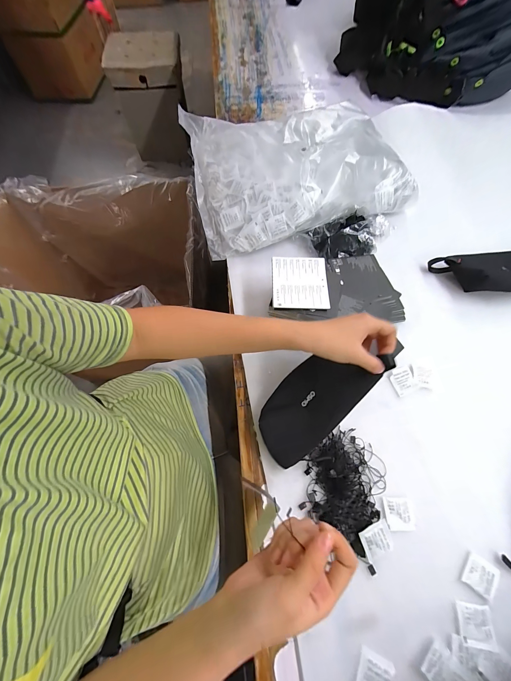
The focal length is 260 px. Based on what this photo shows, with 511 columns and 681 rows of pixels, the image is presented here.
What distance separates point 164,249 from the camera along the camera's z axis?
1.003 metres

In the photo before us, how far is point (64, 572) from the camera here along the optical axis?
0.690ft

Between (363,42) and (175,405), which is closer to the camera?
(175,405)

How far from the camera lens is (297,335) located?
12.20 inches

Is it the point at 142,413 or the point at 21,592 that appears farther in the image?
the point at 142,413

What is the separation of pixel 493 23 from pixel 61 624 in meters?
1.430

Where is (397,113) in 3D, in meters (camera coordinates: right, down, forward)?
(0.398, -0.636, 0.726)

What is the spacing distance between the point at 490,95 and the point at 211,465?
130.8cm

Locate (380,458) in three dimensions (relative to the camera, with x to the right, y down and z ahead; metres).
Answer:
(0.188, 0.177, 0.389)

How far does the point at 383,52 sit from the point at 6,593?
4.485ft

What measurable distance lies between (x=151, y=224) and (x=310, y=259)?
713 mm

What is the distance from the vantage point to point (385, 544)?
1.110 feet

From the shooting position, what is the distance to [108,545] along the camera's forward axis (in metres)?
0.250

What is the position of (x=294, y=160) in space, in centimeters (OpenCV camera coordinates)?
(7.5, -35.0, 50.3)

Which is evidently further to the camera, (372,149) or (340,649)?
(372,149)

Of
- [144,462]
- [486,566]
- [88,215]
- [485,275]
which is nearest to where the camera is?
[144,462]

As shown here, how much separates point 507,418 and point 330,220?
46.9 centimetres

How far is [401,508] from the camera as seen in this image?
1.185 feet

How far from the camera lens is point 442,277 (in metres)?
0.524

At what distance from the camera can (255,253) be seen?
528mm

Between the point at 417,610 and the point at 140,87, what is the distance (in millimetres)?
2347

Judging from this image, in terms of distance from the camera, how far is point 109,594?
257mm

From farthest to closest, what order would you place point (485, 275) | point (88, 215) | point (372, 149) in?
1. point (88, 215)
2. point (372, 149)
3. point (485, 275)
